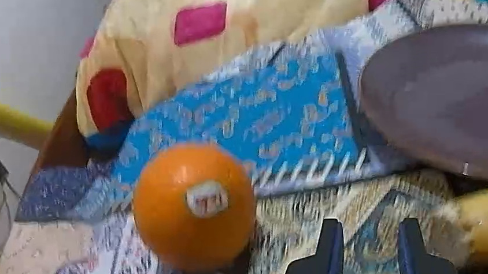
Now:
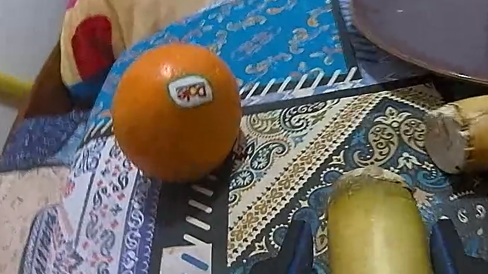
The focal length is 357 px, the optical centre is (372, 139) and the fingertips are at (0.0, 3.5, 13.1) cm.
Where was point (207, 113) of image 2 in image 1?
[225, 219]
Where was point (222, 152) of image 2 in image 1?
[239, 246]
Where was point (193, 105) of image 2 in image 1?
[210, 216]
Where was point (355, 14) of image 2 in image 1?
[364, 99]
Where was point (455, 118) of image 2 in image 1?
[457, 223]
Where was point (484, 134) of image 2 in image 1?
[485, 236]
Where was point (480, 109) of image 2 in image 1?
[482, 209]
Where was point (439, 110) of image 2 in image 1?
[442, 209]
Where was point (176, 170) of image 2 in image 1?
[198, 265]
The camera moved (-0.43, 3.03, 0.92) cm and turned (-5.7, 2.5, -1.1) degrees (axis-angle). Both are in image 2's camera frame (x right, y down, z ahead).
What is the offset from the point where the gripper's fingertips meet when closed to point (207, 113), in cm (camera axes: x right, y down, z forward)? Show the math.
In image 1: (225, 219)
Lens distortion: too large to triangulate
Depth ≈ 13.8 cm
Right of the camera ≈ -6.9 cm
Down from the camera ≈ -1.1 cm
From the fingertips = (right, down, depth) - fingertips = (-6.9, -1.1, 13.8) - (0.0, 3.5, 13.1) = (-6.9, -4.6, 0.7) cm
Between the fingers? no
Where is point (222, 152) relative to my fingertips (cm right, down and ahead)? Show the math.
In image 1: (239, 246)
Lens distortion: too large to triangulate
Depth ≈ 15.4 cm
Right of the camera ≈ -6.9 cm
Down from the camera ≈ 0.6 cm
From the fingertips = (right, down, depth) - fingertips = (-6.9, 0.6, 15.4) - (0.0, 3.5, 13.1) = (-6.9, -2.9, 2.3) cm
Between the fingers? no
